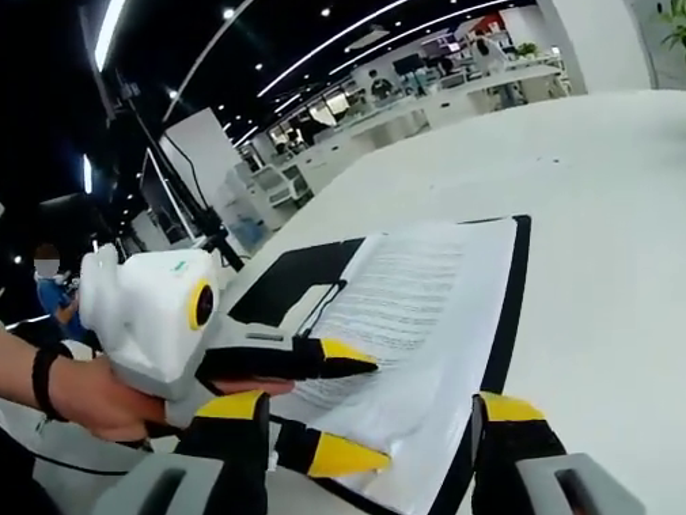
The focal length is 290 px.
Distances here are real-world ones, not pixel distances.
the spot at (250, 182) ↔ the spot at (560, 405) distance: 386.9 centimetres
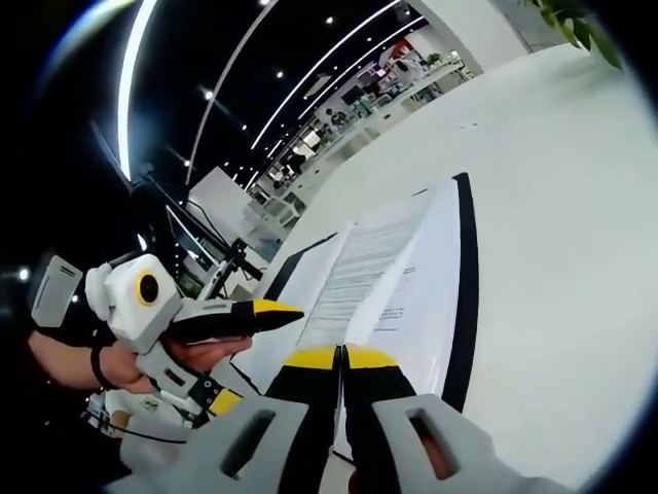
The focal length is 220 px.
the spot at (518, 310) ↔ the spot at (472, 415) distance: 7.0 centimetres
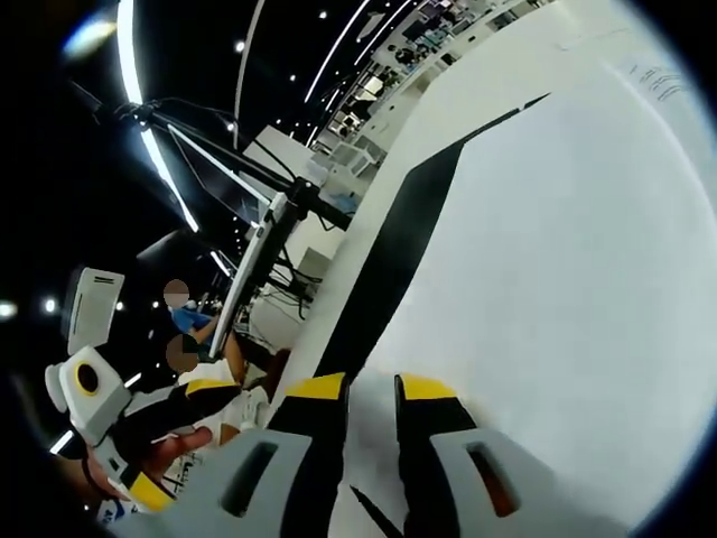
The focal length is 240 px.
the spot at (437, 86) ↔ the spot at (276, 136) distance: 454.1 centimetres
